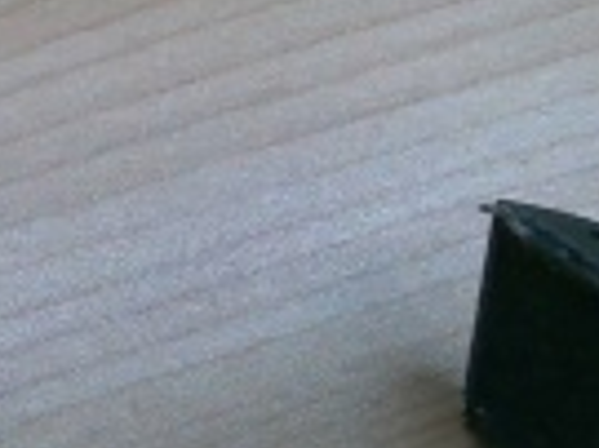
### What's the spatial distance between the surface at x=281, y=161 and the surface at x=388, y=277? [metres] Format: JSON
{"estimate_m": 0.020}

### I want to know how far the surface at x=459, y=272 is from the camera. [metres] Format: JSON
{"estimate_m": 0.126}

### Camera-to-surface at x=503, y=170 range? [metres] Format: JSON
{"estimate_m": 0.135}

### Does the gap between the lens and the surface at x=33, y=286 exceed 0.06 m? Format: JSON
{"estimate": true}

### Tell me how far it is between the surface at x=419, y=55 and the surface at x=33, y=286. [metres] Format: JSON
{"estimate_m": 0.063}

